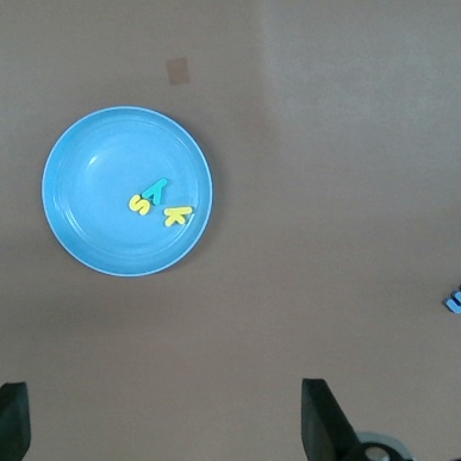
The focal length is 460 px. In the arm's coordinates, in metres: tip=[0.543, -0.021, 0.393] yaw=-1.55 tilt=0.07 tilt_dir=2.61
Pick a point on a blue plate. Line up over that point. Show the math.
Blue plate: pixel (117, 150)
Where the gripper would land: (199, 220)
Error right in the image ≈ -0.095 m
Error up in the image ≈ 0.083 m
Image right, in the arm's axes = (cos(yaw), sin(yaw)) = (cos(-1.55), sin(-1.55)) = (0.021, -1.000)
Image up, in the arm's axes = (-sin(yaw), cos(yaw)) = (1.000, 0.021)
Move = error right · image right + error up · image up = -0.095 · (0.021, -1.000) + 0.083 · (1.000, 0.021) = (0.081, 0.097) m
Goal = tip + move = (0.543, -0.021) + (0.081, 0.097) = (0.624, 0.076) m
Distance to move = √(0.081² + 0.097²) = 0.126 m
Already lined up (within 0.02 m)? 0.126 ≥ 0.02, so no
